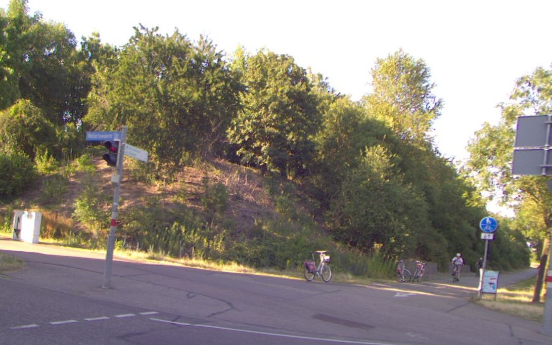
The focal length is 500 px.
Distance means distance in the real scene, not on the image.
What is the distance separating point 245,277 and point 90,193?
9.21 m

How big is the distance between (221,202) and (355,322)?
568 inches

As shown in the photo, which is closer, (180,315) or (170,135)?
(180,315)

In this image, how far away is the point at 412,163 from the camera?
131ft

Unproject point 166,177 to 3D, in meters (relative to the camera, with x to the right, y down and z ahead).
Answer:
(-6.01, 0.25, 26.89)

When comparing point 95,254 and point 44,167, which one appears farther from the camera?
point 44,167

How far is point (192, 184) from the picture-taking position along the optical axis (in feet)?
88.9

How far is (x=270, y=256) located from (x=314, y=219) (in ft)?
41.4

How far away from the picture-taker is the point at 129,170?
27.0 metres

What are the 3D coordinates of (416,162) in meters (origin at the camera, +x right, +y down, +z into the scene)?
(11.85, -0.73, 45.33)

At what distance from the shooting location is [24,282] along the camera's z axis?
394 inches

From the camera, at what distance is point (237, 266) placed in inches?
753

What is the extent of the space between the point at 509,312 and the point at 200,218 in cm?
1230

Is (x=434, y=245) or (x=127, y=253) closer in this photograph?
(x=127, y=253)

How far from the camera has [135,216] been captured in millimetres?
20928

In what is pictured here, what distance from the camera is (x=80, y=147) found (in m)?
33.5

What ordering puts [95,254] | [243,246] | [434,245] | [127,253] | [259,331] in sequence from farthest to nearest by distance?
1. [434,245]
2. [243,246]
3. [127,253]
4. [95,254]
5. [259,331]

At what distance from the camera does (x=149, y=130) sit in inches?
912

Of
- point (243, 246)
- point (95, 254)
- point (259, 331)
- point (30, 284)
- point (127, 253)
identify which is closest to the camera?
point (259, 331)

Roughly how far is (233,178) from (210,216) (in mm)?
8685

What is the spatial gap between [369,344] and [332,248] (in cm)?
1655

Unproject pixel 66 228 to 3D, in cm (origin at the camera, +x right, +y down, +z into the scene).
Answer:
(-893, 223, 2027)

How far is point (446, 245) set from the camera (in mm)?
55268
